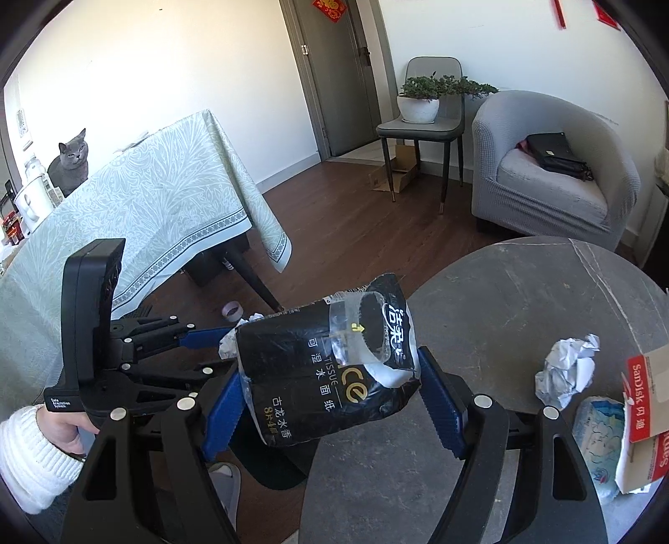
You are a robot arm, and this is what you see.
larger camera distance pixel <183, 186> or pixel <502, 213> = pixel <502, 213>
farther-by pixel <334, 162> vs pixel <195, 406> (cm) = 204.5
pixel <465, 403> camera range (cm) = 7.2
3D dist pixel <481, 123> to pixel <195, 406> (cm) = 100.2
